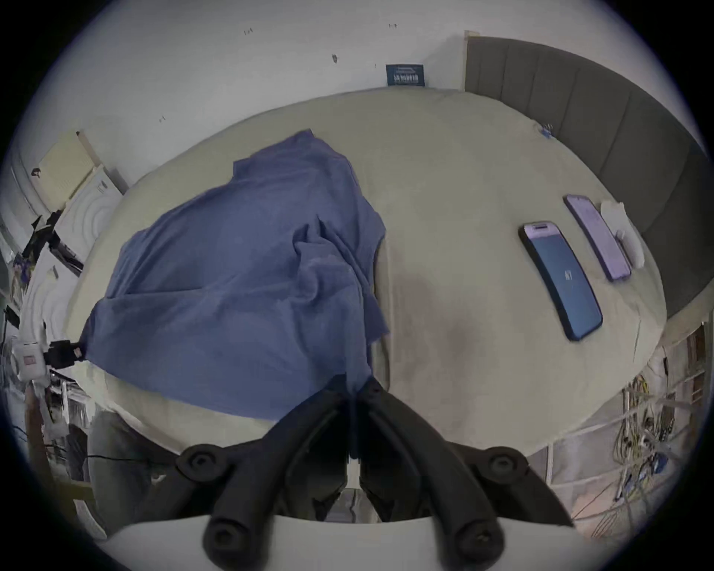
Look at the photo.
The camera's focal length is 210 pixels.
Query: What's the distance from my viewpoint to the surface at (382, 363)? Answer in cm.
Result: Estimated at 16.2 cm.
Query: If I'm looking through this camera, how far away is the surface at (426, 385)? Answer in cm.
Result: Depth: 15.0 cm.
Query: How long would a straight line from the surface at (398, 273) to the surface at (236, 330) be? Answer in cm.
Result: The distance is about 16.7 cm.
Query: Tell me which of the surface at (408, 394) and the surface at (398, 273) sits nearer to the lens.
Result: It looks like the surface at (408, 394) is nearer.
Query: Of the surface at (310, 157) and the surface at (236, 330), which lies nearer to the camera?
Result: Going with the surface at (236, 330).
